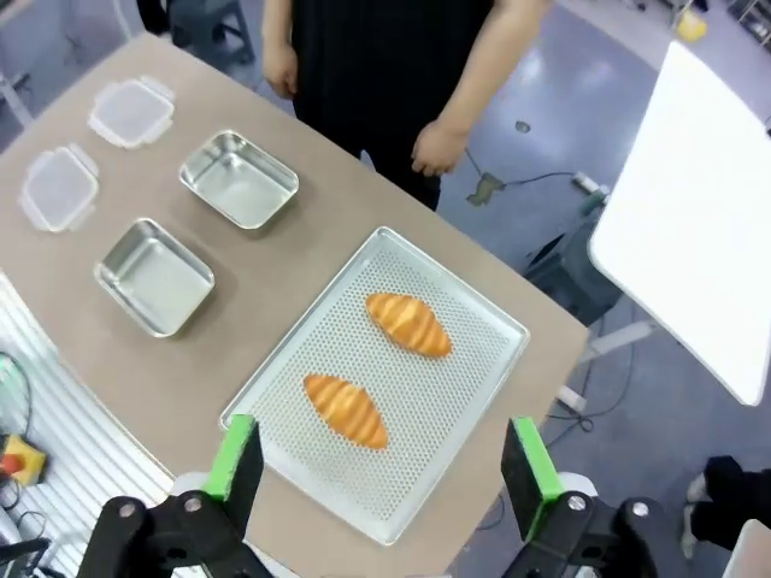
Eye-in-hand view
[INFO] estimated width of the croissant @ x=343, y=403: 6.8 cm
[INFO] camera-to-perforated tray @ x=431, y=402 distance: 63.9 cm
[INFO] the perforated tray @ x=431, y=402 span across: 30.5 cm
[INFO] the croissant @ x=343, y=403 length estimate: 14.0 cm
